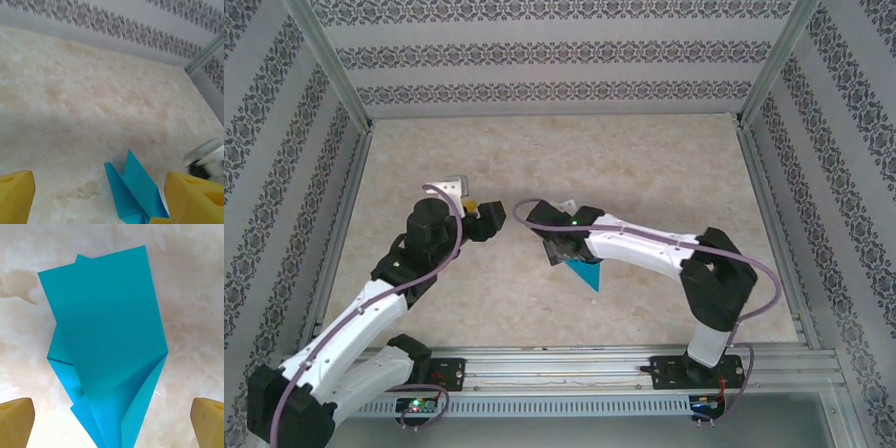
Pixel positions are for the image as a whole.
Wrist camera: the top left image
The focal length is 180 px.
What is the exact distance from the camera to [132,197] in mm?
340

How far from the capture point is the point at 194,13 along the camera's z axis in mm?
651

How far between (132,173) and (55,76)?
27.8cm

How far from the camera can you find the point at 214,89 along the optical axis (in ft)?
2.658

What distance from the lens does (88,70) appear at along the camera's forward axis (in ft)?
1.648

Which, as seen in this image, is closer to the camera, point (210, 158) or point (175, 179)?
point (175, 179)

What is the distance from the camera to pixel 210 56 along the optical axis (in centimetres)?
82.5

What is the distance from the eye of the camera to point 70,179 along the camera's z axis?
30.6cm

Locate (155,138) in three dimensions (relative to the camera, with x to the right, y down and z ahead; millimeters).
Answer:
(111, 67, 476)

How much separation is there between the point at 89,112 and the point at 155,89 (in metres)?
0.292

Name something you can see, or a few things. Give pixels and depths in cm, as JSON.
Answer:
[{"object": "plane", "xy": [136, 191], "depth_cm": 34.3}]

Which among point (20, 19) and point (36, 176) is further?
point (20, 19)

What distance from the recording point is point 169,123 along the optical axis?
547 mm

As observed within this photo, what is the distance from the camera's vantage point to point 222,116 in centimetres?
76.7

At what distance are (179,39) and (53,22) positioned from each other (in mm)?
479

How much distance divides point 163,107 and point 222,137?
0.250 metres

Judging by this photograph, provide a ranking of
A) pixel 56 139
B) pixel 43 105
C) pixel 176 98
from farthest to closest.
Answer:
pixel 176 98
pixel 43 105
pixel 56 139

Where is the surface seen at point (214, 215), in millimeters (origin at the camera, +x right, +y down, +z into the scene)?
(32, 32, 59)
